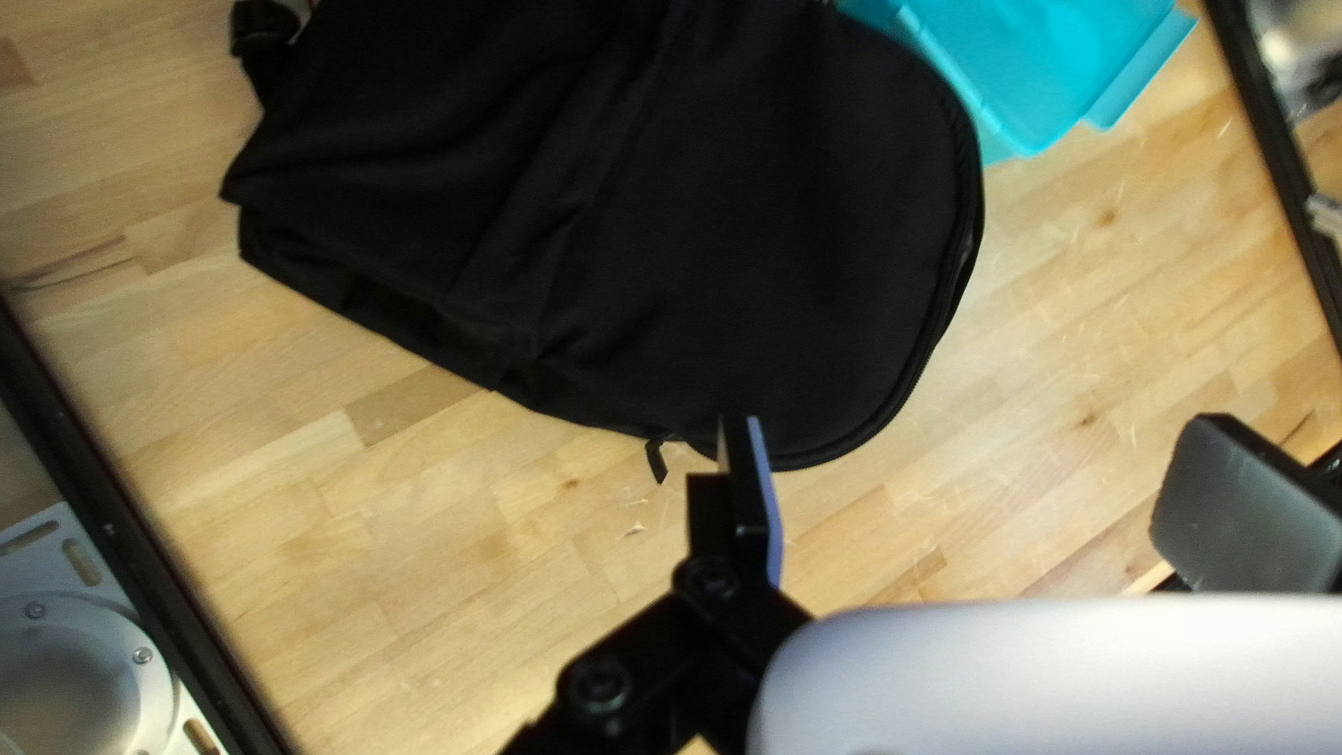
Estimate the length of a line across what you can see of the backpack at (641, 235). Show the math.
True span ≈ 41.7 cm
Edge pixels: (239, 235), (980, 235)
Span in the image = 980 − 239 = 741 px
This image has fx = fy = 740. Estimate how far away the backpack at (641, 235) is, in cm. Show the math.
Distance from the camera = focal length × true span / span in the image = 740 × 41.7 / 741 = 41.6 cm
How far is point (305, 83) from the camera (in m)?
0.365
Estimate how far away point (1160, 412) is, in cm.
63.6
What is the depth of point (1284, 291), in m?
0.684
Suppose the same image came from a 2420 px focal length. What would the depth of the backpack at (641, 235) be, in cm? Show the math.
Distance from the camera = focal length × true span / span in the image = 2420 × 41.7 / 741 = 136.2 cm
